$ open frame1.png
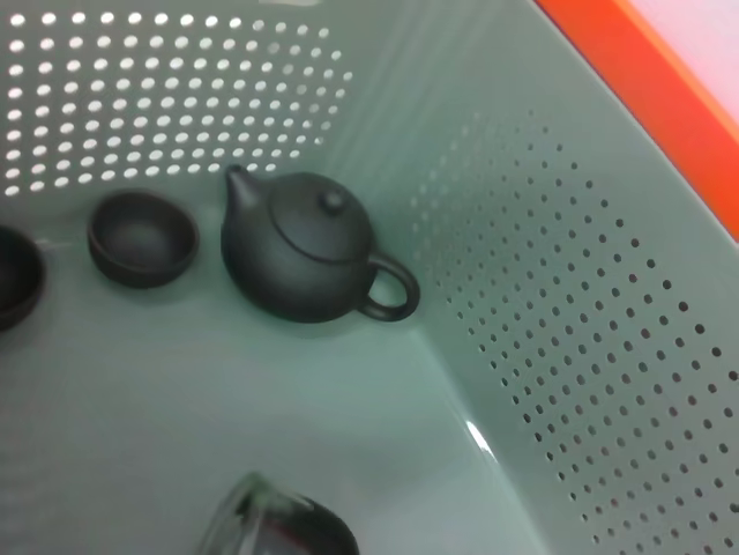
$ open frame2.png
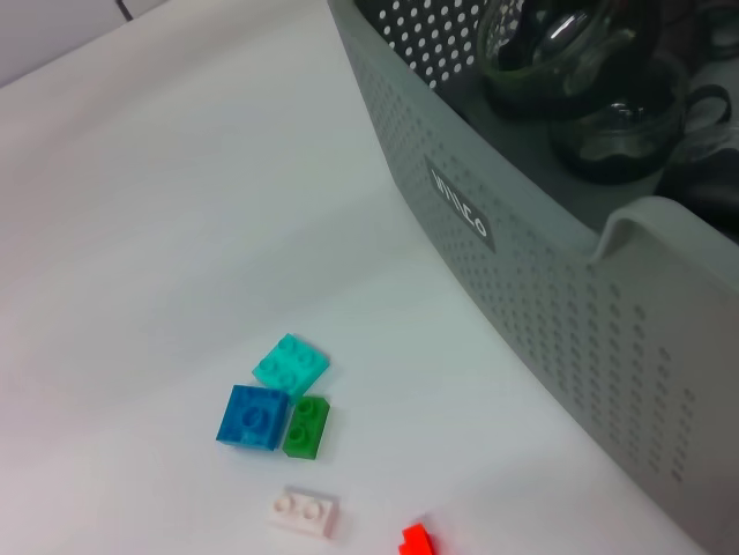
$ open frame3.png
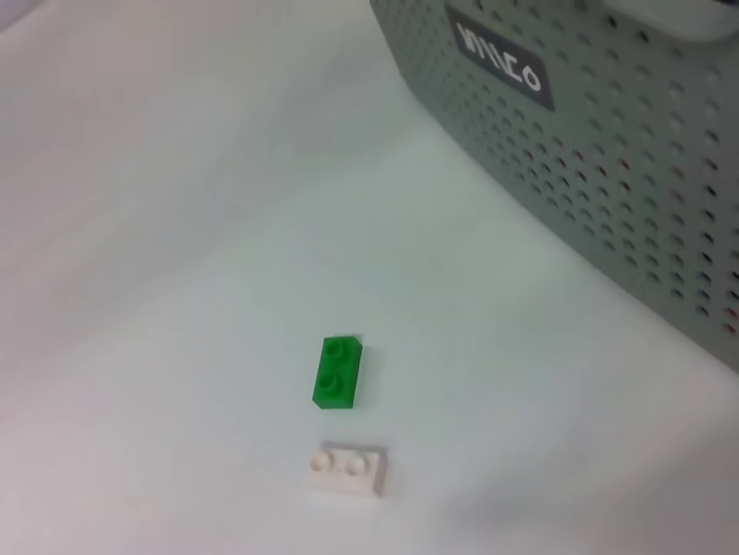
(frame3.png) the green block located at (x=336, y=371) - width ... 19 millimeters.
